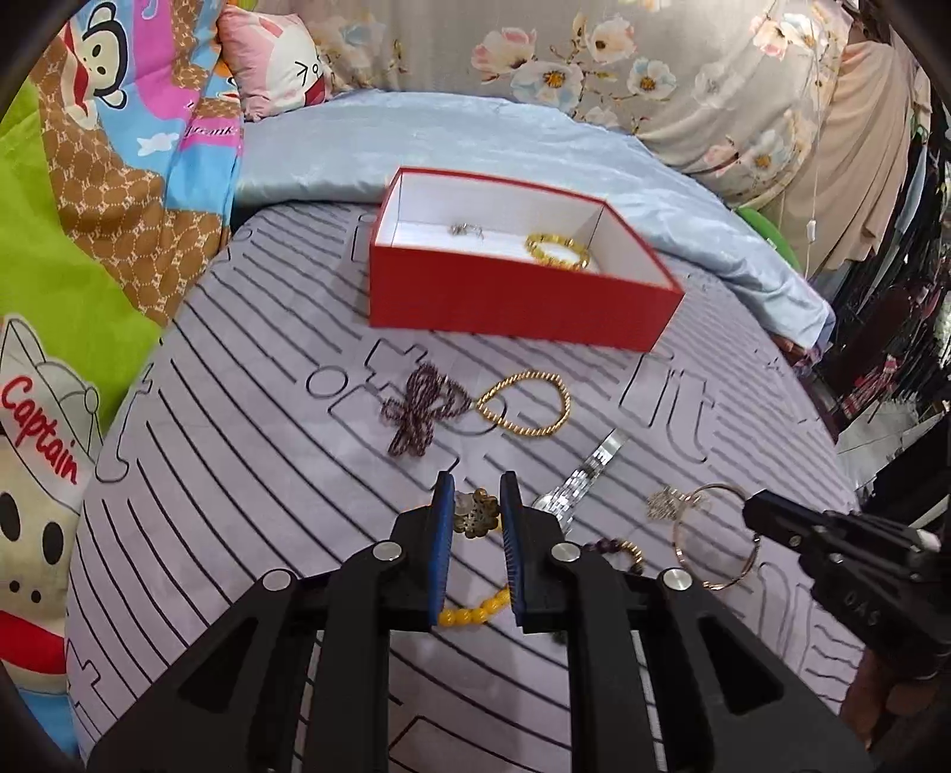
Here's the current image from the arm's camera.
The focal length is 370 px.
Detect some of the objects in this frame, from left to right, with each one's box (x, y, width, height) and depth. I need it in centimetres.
- light blue blanket: [235, 92, 596, 257]; 41.8 cm
- red box: [369, 168, 315, 183]; 20.7 cm
- thin gold bangle: [472, 370, 99, 68]; 22.0 cm
- thin gold bangle: [525, 233, 66, 38]; 36.8 cm
- silver wristwatch: [532, 429, 95, 106]; 18.8 cm
- dark bead bracelet: [582, 538, 61, 37]; 17.2 cm

